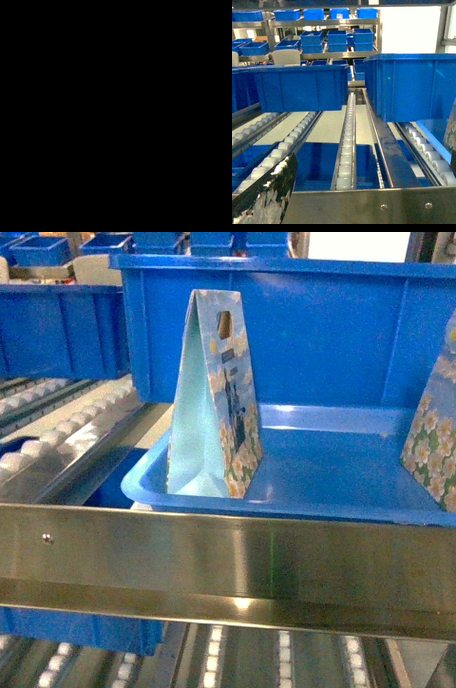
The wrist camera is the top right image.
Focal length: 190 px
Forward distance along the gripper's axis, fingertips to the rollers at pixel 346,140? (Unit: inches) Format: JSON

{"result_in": 11.0}

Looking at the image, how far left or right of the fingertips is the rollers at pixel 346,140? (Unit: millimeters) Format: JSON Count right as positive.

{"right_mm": -39}

